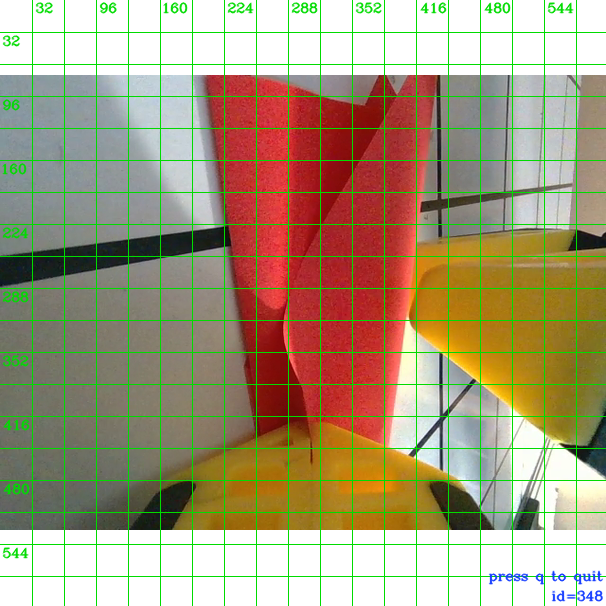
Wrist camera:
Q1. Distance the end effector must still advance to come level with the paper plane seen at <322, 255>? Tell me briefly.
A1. 0.7 inches or so.

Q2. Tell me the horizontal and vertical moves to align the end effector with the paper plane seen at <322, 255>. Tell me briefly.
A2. Roughly 0.1 inches right and 1.7 inches up.

